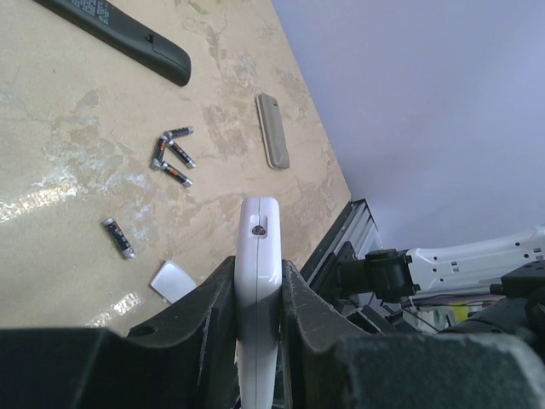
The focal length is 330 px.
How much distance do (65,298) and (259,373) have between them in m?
0.20

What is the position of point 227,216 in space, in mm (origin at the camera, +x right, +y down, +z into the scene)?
(-67, 12, 446)

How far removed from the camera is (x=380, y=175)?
0.82 m

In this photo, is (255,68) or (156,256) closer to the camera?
(156,256)

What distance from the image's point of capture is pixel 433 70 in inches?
26.75

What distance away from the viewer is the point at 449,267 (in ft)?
1.66

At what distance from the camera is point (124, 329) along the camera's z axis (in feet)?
0.98

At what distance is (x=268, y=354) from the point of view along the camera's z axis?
0.444ft

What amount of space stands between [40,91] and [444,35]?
68.8 cm

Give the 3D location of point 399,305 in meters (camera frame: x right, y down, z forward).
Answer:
(0.328, 0.264, 0.889)

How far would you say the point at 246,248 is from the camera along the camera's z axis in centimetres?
12.2

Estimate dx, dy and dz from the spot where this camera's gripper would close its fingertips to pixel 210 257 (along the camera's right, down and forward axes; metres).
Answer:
(-0.073, 0.037, 0.255)

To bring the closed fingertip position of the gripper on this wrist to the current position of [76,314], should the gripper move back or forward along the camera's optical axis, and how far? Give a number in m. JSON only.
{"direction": "forward", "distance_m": 0.121}

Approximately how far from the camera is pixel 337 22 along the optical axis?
28.53 inches

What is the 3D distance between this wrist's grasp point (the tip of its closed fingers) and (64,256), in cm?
21.0

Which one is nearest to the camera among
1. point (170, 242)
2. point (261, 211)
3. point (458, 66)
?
point (261, 211)

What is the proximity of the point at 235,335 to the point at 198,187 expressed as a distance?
0.31m

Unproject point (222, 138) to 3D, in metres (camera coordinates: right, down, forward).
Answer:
(-0.079, -0.098, 0.475)

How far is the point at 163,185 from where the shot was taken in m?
0.37

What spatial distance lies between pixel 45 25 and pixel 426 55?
65.3 centimetres

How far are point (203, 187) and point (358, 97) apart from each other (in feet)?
1.64

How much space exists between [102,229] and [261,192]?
258 mm

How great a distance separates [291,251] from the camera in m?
0.55

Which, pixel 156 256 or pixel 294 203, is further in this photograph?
pixel 294 203

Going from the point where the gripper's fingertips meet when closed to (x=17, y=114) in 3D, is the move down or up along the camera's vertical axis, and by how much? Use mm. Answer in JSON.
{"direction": "up", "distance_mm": 101}

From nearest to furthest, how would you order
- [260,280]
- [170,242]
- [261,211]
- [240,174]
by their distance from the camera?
[260,280]
[261,211]
[170,242]
[240,174]

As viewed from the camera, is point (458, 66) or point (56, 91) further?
point (458, 66)
